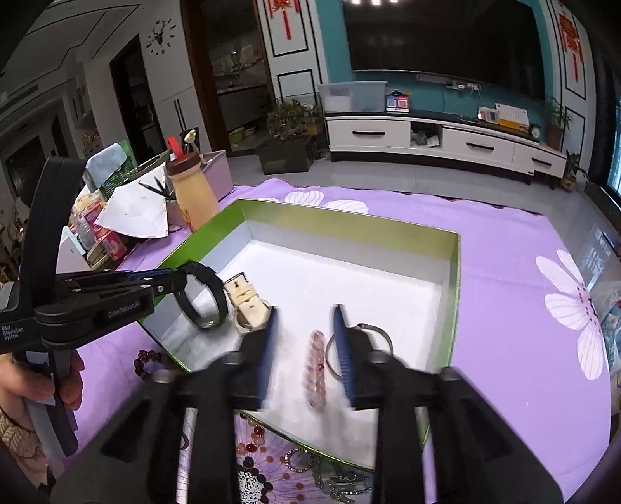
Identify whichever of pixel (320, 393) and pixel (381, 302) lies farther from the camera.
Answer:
Pixel (381, 302)
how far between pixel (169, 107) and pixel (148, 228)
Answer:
2.791 metres
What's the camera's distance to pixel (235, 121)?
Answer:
2.823 metres
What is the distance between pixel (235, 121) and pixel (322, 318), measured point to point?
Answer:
3.335 metres
